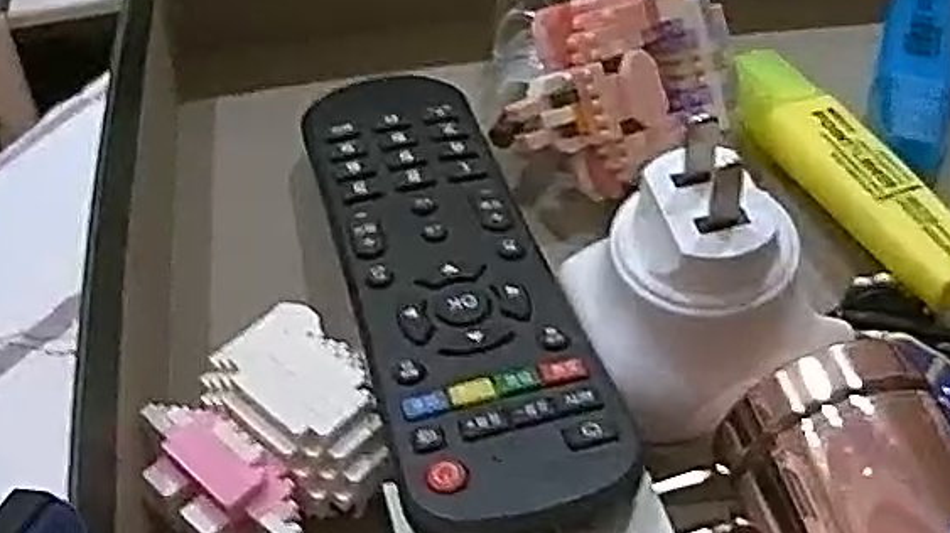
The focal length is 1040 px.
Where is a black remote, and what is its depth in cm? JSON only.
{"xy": [512, 441], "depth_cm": 18.4}
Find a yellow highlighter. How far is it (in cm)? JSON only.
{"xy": [792, 120], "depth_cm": 27.1}
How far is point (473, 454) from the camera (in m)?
0.182
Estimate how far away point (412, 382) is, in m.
0.195
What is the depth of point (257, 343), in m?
0.205
